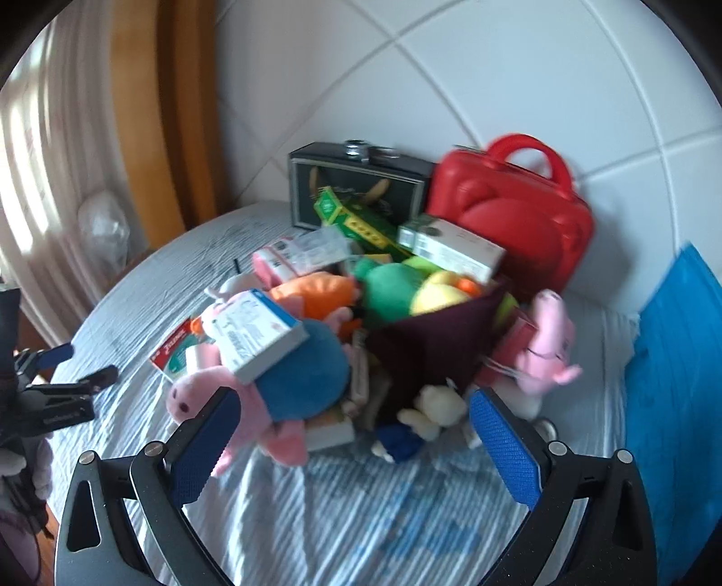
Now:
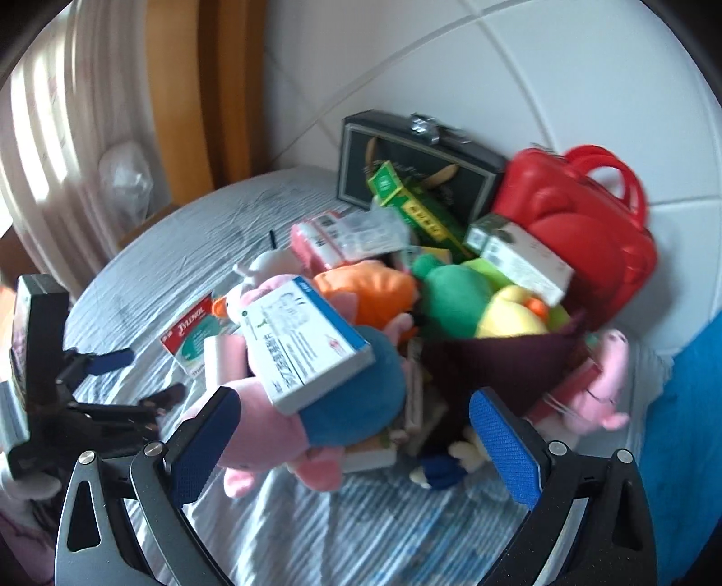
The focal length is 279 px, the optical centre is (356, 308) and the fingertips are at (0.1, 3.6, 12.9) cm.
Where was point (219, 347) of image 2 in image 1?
[199, 356]
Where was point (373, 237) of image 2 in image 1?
[320, 252]
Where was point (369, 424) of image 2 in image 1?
[317, 394]
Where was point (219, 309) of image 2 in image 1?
[197, 327]
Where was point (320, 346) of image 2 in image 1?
[266, 330]
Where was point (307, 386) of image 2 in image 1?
[256, 358]
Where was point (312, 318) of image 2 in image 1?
[262, 314]
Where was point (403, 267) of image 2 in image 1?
[347, 274]
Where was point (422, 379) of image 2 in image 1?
[367, 360]
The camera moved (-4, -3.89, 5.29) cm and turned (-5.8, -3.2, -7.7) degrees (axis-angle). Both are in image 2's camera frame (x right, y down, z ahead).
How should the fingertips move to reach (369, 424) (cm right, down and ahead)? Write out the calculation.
In image 1: (317, 394)
Lens distortion: small
Without the rotation = (317, 394) rotated by (5.8, 3.2, 7.7) degrees = (325, 359)
Disparity in y = 359 - 424 = -65 px
Pixels from centre = 359 - 308 = 51 px
Depth = (focal length * move down - pixels from centre * move ahead) / disparity = (279 * (-3.89) - 51 * 5.29) / (-65) = (-1085.31 - 269.79) / (-65) = -1355.1 / (-65) = 20.8 cm
Right of the camera ~ 1.1 cm
Down from the camera ~ 9.3 cm
Offset = (right, down, depth) - fingertips = (1.1, 9.3, 20.8) - (0.1, 3.6, 12.9) = (1.0, 5.7, 7.9) cm
Between the fingers? no
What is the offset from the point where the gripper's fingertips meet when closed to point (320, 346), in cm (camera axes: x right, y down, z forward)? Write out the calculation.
In image 1: (266, 330)
Lens distortion: small
Without the rotation = (266, 330) rotated by (5.8, 3.2, 7.7) degrees = (283, 291)
Disparity in y = 291 - 346 = -55 px
Pixels from centre = 291 - 308 = -17 px
Depth = (focal length * move down - pixels from centre * move ahead) / disparity = (279 * (-3.89) - (-17) * 5.29) / (-55) = (-1085.31 - (-89.93)) / (-55) = -995.38 / (-55) = 18.1 cm
Right of the camera = (x - centre x) * depth / focal length = (320 - 356) * 18.1 / 279 = -2.3 cm
Down from the camera = (y - centre y) * depth / focal length = (346 - 308) * 18.1 / 279 = 2.5 cm
Offset = (right, down, depth) - fingertips = (-2.3, 2.5, 18.1) - (0.1, 3.6, 12.9) = (-2.4, -1.1, 5.2) cm
Between the fingers? no
